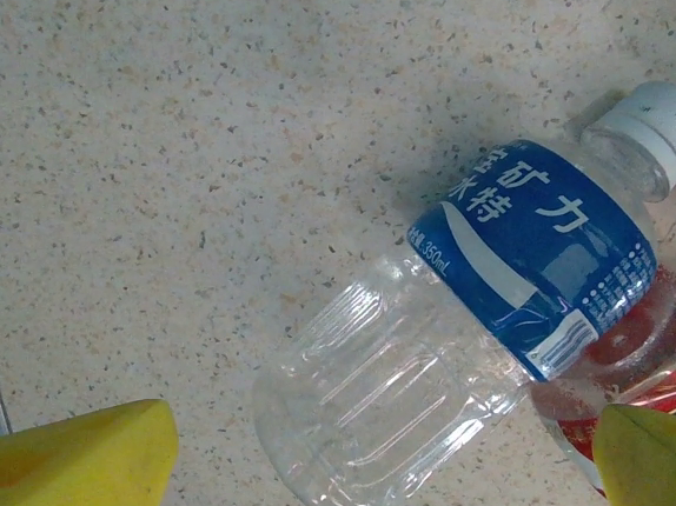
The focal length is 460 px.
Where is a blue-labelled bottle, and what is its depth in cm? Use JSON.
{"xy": [532, 258], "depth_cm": 12.0}
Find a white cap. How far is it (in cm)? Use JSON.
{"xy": [663, 117], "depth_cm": 13.8}
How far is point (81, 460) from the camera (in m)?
0.067
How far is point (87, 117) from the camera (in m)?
0.191
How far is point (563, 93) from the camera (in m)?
0.158
